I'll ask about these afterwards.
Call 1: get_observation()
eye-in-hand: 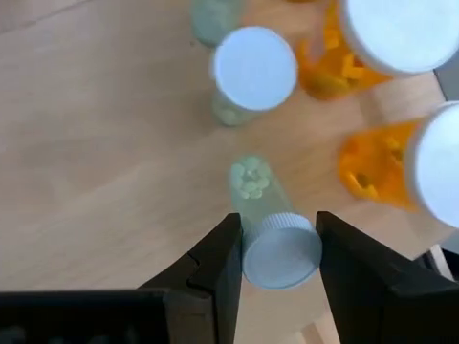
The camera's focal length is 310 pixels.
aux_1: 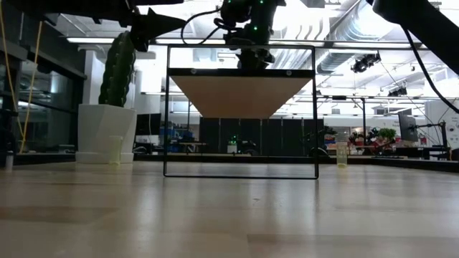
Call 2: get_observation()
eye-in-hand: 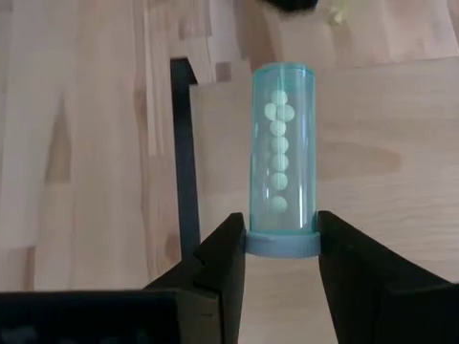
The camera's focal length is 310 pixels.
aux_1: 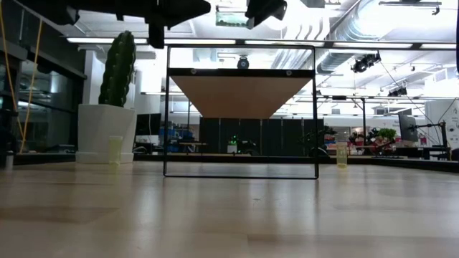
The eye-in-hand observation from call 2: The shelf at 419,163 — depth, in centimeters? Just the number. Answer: 19.8
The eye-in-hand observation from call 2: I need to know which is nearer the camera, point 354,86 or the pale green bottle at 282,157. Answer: pale green bottle at 282,157
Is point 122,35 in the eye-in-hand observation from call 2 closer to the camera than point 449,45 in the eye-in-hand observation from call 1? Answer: Nope.
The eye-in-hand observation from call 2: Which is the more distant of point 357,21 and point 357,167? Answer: point 357,21
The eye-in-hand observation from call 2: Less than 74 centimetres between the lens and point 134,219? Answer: Yep.
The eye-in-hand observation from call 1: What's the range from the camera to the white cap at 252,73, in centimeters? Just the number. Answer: 9.5
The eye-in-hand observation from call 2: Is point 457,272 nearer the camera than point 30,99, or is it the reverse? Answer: point 457,272
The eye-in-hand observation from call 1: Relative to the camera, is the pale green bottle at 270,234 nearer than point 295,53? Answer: Yep.
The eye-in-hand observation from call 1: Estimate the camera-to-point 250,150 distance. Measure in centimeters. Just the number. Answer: 15.6
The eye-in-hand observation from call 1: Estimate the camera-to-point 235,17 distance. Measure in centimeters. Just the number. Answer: 15.1
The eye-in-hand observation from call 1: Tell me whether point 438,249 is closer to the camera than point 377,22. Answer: Nope.
